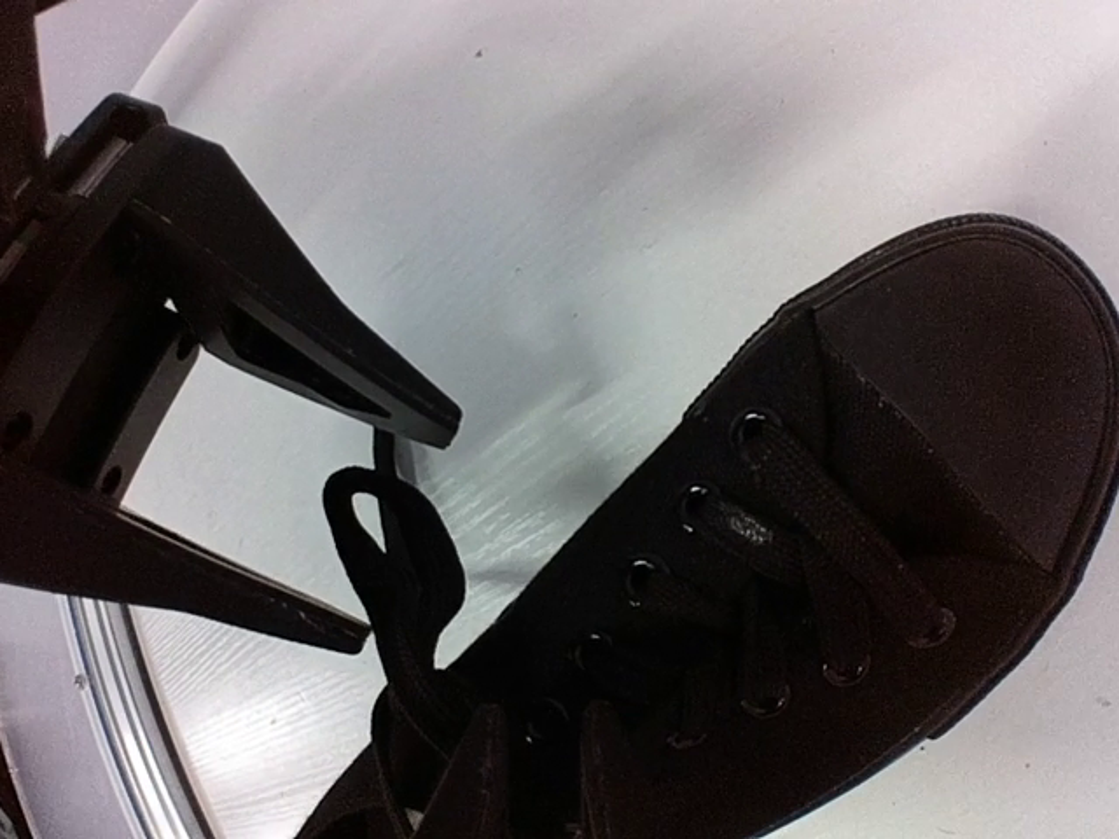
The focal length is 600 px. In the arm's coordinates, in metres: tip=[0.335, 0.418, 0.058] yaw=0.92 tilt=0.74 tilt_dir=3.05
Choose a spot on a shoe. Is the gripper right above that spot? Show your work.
Shoe: pixel (864, 523)
Where the gripper would land: (578, 708)
Gap right in the image: about 0.049 m
Gap up in the image: about 0.033 m
Image right, in the arm's axes = (cos(yaw), sin(yaw)) = (cos(0.92), sin(0.92)) = (0.606, 0.796)
Image up, in the arm's axes = (-sin(yaw), cos(yaw)) = (-0.796, 0.606)
Move = gap right * image right + gap up * image up = 0.049 * (0.606, 0.796) + 0.033 * (-0.796, 0.606) = (0.003, 0.059) m
Target = tip + move = (0.335, 0.418) + (0.003, 0.059) = (0.338, 0.477) m
Length of the move = sqrt(0.003^2 + 0.059^2) = 0.059 m
Lined up (within 0.02 m)? 0.059 >= 0.02, so no
